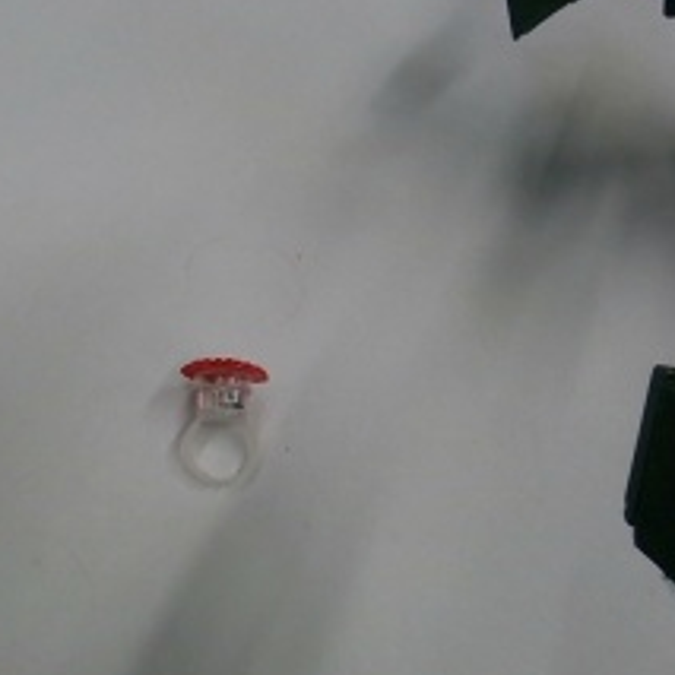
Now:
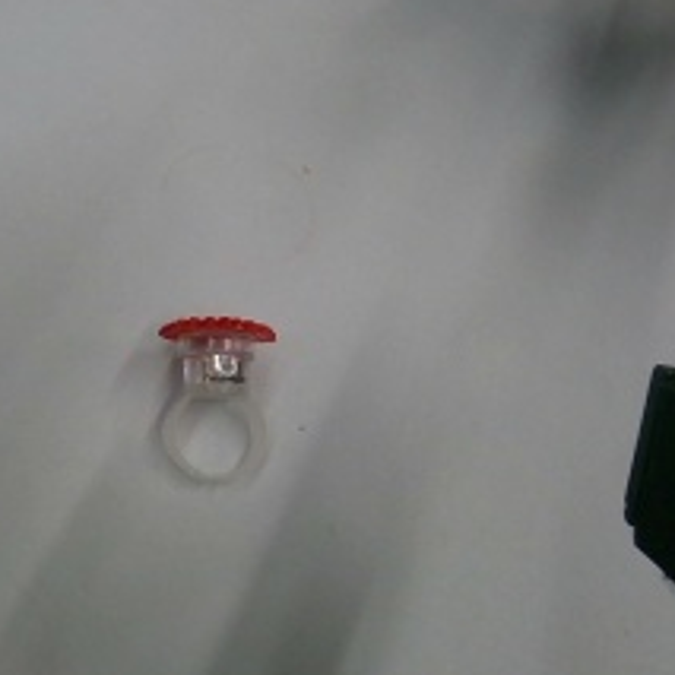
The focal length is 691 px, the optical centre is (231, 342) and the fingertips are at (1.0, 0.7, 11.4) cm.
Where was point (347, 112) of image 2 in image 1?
[331, 213]
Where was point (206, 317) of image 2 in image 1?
[216, 358]
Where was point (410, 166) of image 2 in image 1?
[381, 254]
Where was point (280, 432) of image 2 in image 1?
[270, 451]
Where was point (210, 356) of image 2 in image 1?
[218, 388]
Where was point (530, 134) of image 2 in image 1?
[480, 231]
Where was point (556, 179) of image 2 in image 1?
[499, 265]
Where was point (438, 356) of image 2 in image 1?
[398, 398]
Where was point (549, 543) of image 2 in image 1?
[484, 546]
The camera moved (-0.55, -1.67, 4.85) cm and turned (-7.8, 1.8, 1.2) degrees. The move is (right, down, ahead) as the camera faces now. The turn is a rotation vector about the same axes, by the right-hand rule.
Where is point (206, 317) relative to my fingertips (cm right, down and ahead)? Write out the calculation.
In image 1: (216, 358)
Lens distortion: small
Corrected for the turn = (216, 358) rotated by (7.8, -1.8, -1.2) degrees = (193, 264)
Parallax in y = 264 - 317 = -53 px
Pixels from centre = 264 - 342 = -78 px
Depth = (focal length * move down - pixels from centre * move ahead) / parallax = (691 * (-1.67) - (-78) * 4.85) / (-53) = (-1153.97 - (-378.3)) / (-53) = -775.67 / (-53) = 14.6 cm
Right of the camera = (x - centre x) * depth / focal length = (206 - 231) * 14.6 / 691 = -0.5 cm
Down from the camera = (y - centre y) * depth / focal length = (317 - 342) * 14.6 / 691 = -0.5 cm
Offset = (right, down, depth) - fingertips = (-0.5, -0.5, 14.6) - (1.0, 0.7, 11.4) = (-1.5, -1.2, 3.2) cm
Between the fingers? no
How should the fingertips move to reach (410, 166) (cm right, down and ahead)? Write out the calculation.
In image 1: (381, 254)
Lens distortion: small
Corrected for the turn = (381, 254) rotated by (7.8, -1.8, -1.2) degrees = (359, 154)
Parallax in x = 359 - 410 = -51 px
Pixels from centre = 359 - 231 = 128 px
Depth = (focal length * move right - pixels from centre * move ahead) / parallax = (691 * (-0.55) - 128 * 4.85) / (-51) = (-380.05 - 620.8) / (-51) = -1000.85 / (-51) = 19.6 cm
Right of the camera = (x - centre x) * depth / focal length = (410 - 231) * 19.6 / 691 = 5.1 cm
Down from the camera = (y - centre y) * depth / focal length = (166 - 342) * 19.6 / 691 = -5.0 cm
Offset = (right, down, depth) - fingertips = (5.1, -5.0, 19.6) - (1.0, 0.7, 11.4) = (4.1, -5.7, 8.2) cm
Between the fingers? no
